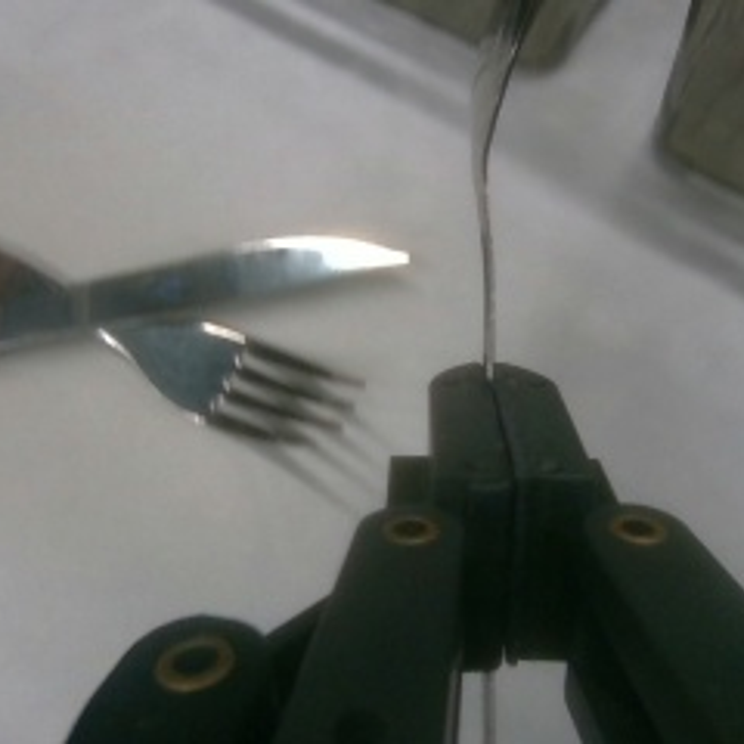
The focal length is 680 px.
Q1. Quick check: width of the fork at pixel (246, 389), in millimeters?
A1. That'd be about 24 millimeters.

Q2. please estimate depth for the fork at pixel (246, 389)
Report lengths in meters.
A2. That's 0.16 meters.

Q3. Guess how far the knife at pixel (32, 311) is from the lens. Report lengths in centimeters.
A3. I'd say 17 centimeters.

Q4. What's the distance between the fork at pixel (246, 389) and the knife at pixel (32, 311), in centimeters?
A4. 6 centimeters or so.

